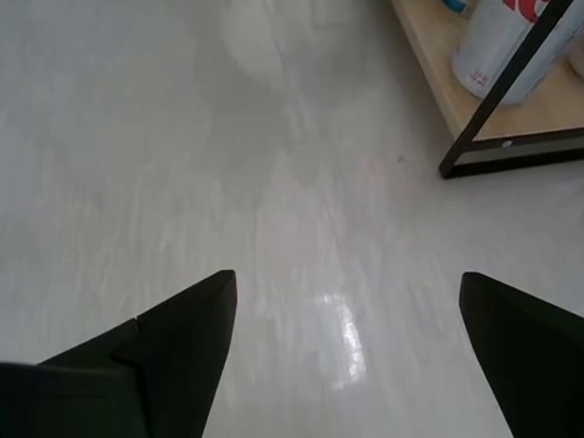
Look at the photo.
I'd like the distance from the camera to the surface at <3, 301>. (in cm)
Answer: 25.1 centimeters
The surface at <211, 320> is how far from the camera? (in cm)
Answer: 8.6 centimeters
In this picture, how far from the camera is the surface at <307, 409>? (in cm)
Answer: 23.0 centimeters
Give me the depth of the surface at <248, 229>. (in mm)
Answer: 281 millimeters
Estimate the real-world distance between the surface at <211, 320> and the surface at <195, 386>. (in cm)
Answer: 1.3 centimeters
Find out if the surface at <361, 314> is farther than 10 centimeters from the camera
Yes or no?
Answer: yes
